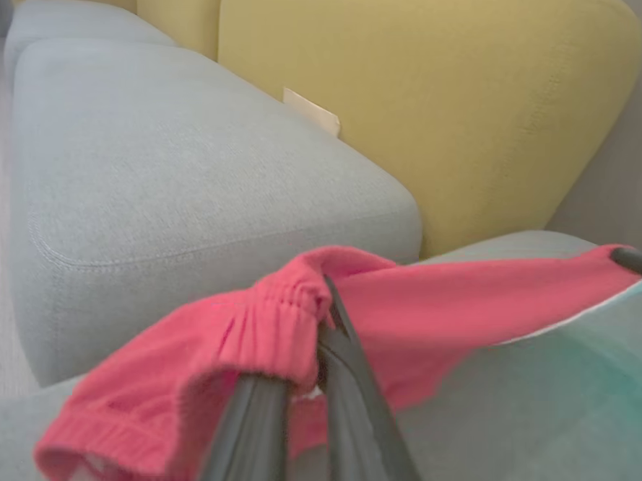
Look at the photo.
1. In terms of distance to the camera, which is greater: point column 481, row 461 or point column 476, row 155?
point column 476, row 155
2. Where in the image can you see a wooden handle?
not in the image
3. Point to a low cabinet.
no low cabinet in view
